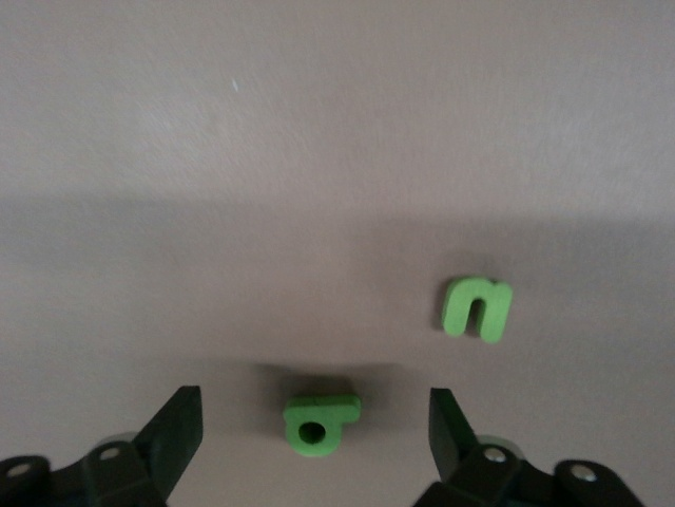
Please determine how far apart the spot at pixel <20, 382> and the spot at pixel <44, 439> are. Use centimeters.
approximately 3.0 centimeters
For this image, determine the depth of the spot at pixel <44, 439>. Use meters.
approximately 0.195 meters
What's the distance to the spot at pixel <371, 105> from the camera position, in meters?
approximately 0.157 meters
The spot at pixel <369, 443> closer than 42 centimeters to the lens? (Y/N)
Y
